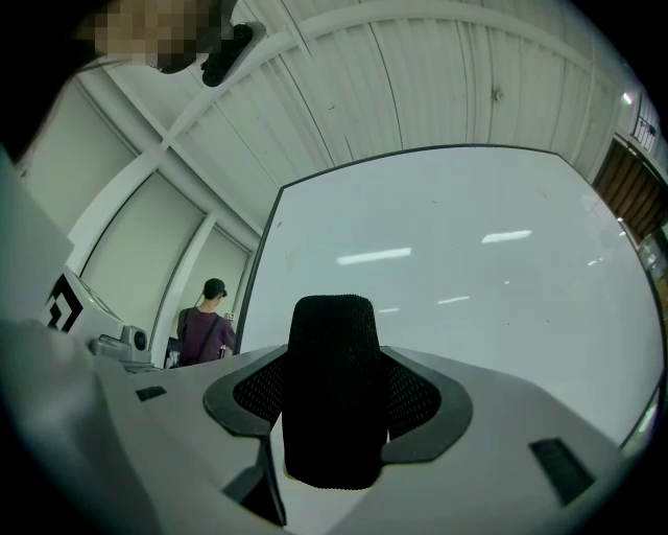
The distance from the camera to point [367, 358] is nine centimetres.
